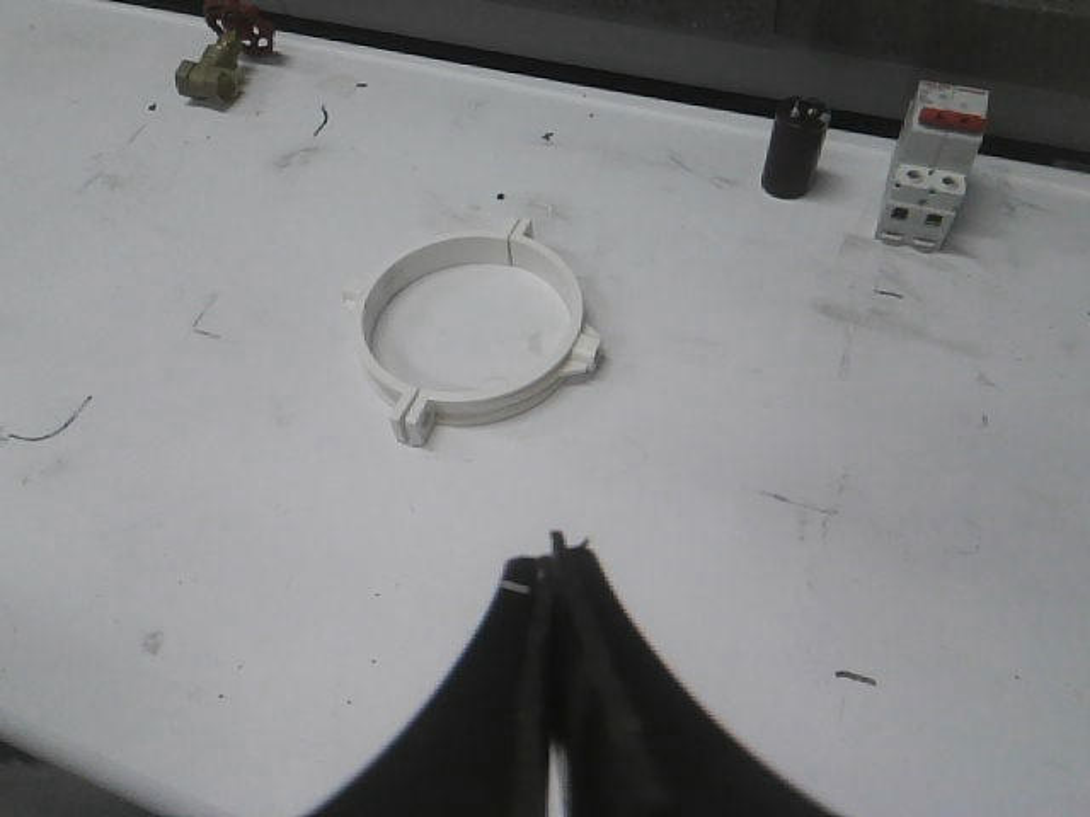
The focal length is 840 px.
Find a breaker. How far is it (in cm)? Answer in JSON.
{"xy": [947, 114], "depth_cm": 42.9}
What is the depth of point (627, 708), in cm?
7.6
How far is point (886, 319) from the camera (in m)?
0.445
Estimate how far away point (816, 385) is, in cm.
42.2
